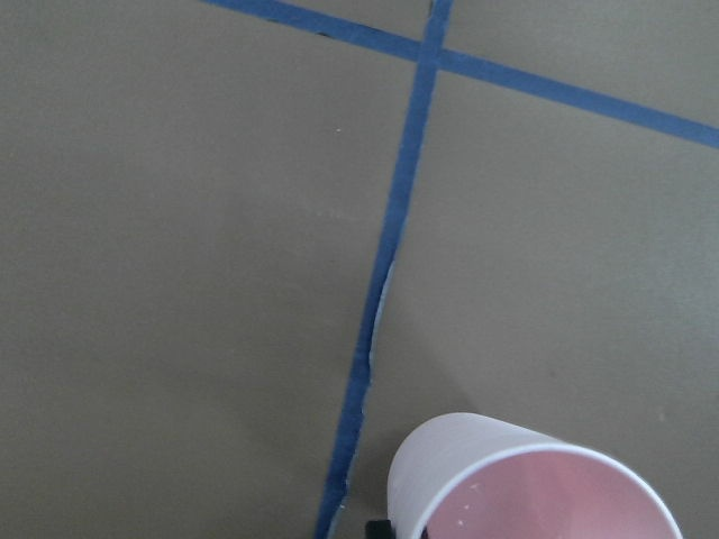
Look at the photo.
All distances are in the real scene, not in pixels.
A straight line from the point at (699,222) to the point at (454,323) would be 13.1cm long.
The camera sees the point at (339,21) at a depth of 23.1cm.
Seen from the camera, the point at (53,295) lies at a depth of 20.5cm.
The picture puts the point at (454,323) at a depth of 22.7cm.
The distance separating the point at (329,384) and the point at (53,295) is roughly 11.5cm.
